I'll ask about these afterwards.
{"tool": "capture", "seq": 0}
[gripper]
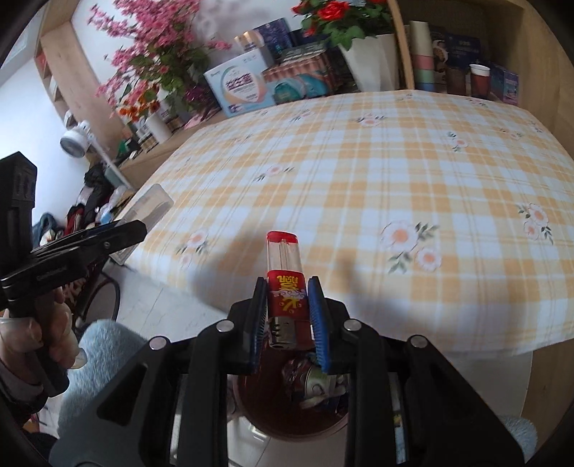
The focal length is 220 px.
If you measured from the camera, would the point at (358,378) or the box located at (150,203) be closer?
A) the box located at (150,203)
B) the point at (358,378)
B
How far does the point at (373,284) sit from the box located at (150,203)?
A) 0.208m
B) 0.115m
A
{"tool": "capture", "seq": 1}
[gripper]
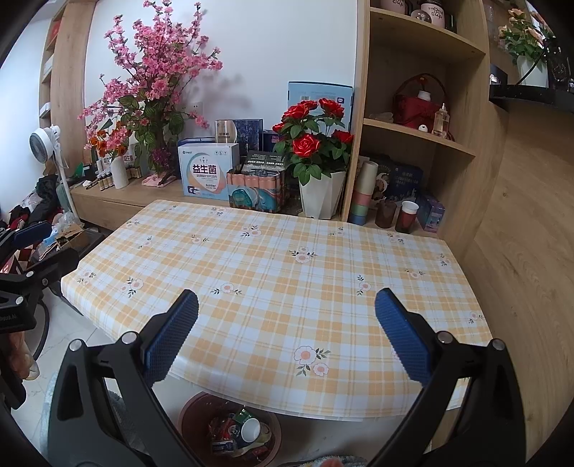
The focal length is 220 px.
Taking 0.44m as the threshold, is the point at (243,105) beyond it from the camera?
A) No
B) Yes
B
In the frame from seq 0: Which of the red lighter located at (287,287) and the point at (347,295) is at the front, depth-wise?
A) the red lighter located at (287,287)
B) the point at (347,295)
A
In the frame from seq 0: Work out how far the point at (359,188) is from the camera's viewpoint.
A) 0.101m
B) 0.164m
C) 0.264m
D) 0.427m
C
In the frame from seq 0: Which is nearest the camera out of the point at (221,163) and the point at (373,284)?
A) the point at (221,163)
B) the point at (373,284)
B
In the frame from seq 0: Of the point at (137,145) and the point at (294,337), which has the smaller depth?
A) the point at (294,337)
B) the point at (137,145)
A
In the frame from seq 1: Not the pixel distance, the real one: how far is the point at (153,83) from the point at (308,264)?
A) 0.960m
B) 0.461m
A
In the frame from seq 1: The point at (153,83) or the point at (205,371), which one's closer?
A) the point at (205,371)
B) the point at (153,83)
A
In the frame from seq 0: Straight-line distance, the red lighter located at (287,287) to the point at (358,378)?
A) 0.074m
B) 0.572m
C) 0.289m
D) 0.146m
A
